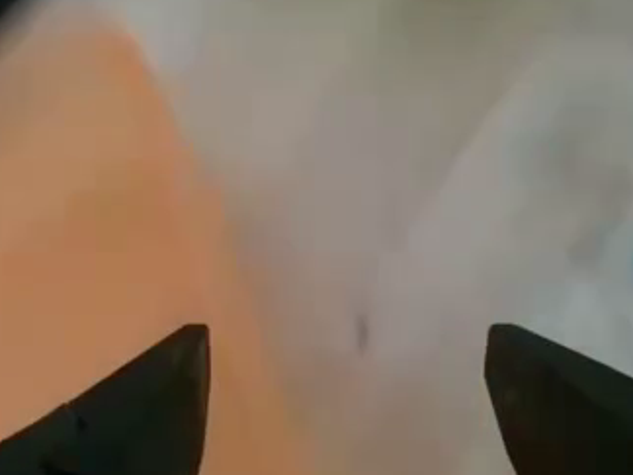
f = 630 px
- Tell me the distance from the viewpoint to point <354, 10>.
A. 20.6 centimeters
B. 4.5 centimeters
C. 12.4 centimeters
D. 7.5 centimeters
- A.
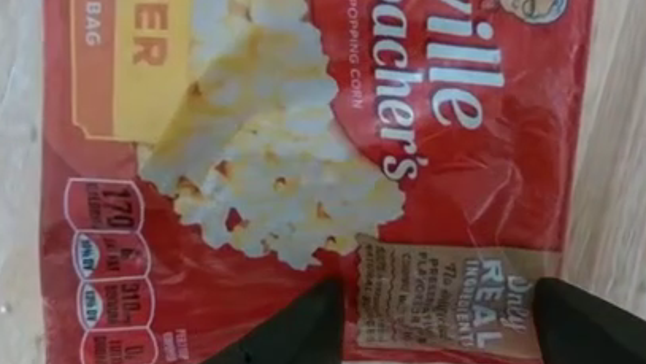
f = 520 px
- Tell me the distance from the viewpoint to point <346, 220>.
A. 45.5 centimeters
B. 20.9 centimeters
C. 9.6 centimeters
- C.
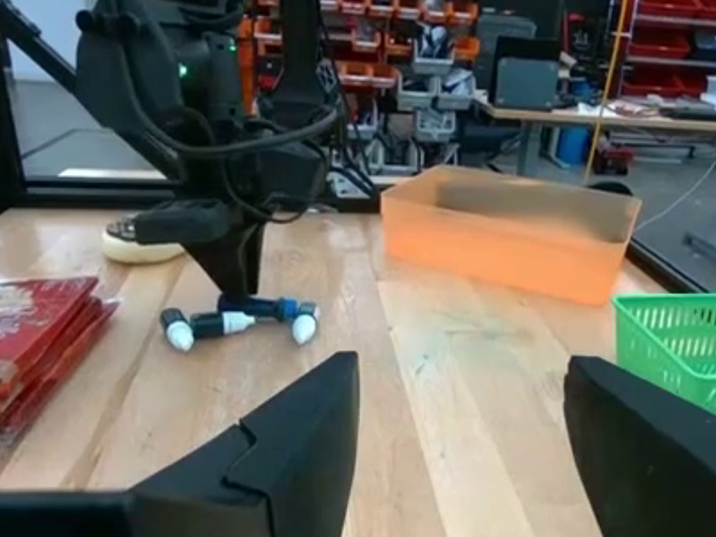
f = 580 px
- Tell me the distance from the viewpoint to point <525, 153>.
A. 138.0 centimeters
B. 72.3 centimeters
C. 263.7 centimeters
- C.
